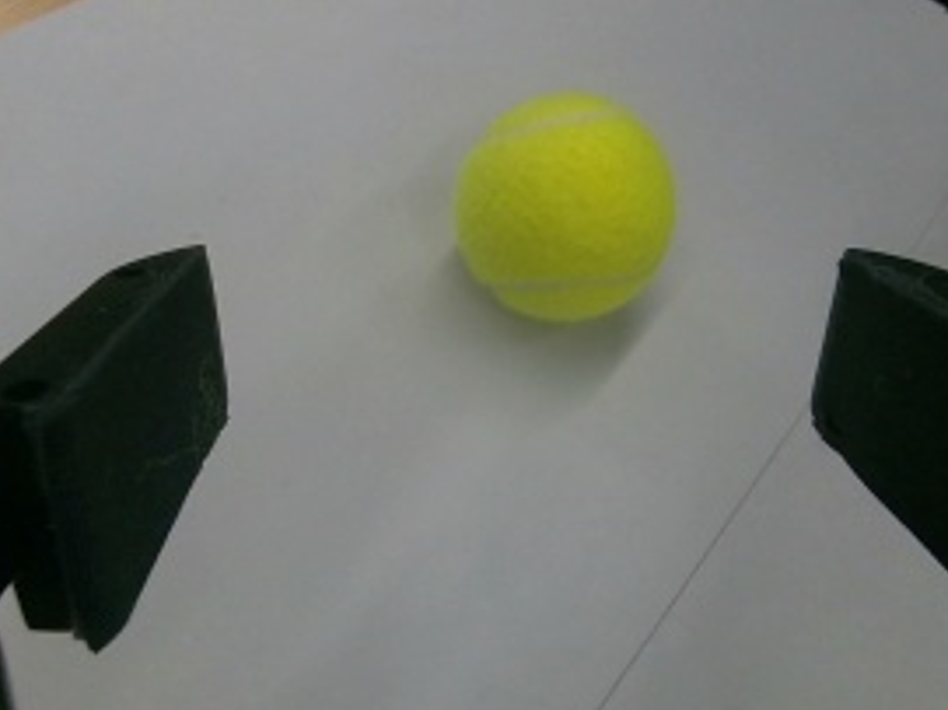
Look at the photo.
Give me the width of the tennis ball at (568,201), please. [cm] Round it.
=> 6
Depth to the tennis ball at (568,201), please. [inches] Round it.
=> 8
